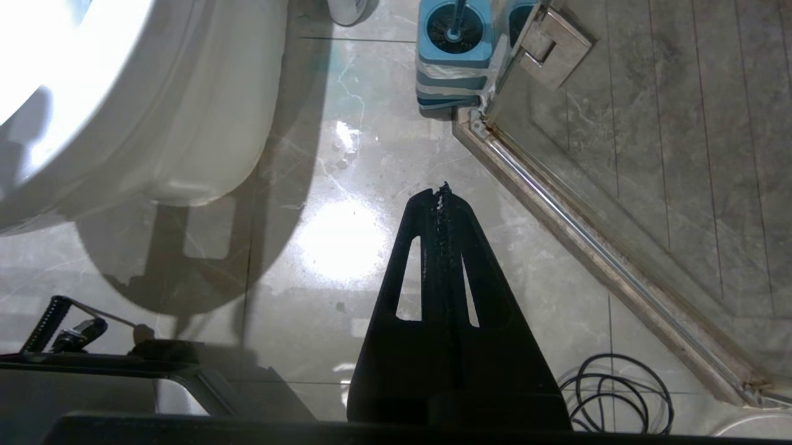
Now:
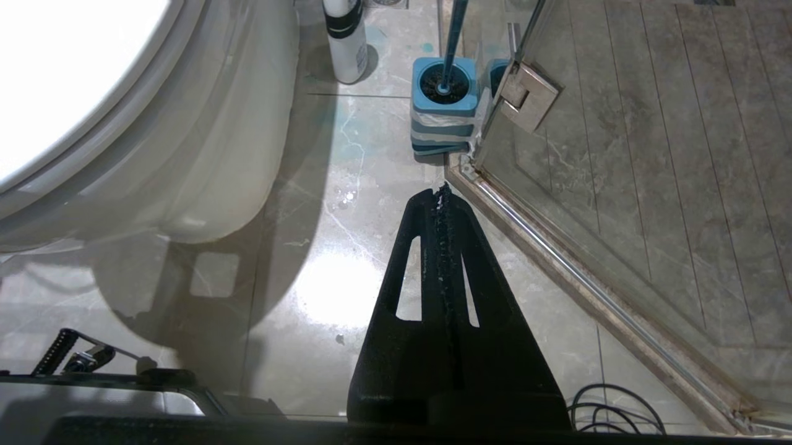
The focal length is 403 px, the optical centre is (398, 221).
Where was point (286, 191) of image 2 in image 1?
[279, 149]
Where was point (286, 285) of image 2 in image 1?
[280, 249]
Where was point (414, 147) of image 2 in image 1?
[420, 101]
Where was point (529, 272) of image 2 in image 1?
[541, 238]
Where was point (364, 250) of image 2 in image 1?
[365, 213]
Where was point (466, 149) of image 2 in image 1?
[477, 104]
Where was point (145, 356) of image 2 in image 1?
[141, 323]
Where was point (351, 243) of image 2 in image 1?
[351, 206]
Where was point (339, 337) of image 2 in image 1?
[339, 305]
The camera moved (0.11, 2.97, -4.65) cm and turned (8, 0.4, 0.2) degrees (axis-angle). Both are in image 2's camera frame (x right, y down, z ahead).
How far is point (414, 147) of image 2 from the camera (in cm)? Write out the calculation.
Match in image 1: (420, 101)
Lens distortion: small
Corrected for the turn = (420, 101) rotated by (-8, -0.4, -0.2) degrees = (416, 160)
Shift in y = 160 - 147 = 13 px
Pixels from centre = 160 - 221 = -61 px
Depth = (focal length · move down - pixels from centre · move ahead) / shift = (403 · 2.97 - (-61) · (-4.65)) / 13 = (1196.91 - 283.65) / 13 = 913.26 / 13 = 70.3 cm
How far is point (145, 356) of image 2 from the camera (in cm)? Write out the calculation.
Match in image 1: (141, 323)
Lens distortion: small
Corrected for the turn = (141, 323) rotated by (-8, -0.4, -0.2) degrees = (125, 387)
Shift in y = 387 - 356 = 31 px
Pixels from centre = 387 - 221 = 166 px
Depth = (focal length · move down - pixels from centre · move ahead) / shift = (403 · 2.97 - 166 · (-4.65)) / 31 = (1196.91 - (-771.9)) / 31 = 1968.81 / 31 = 63.5 cm
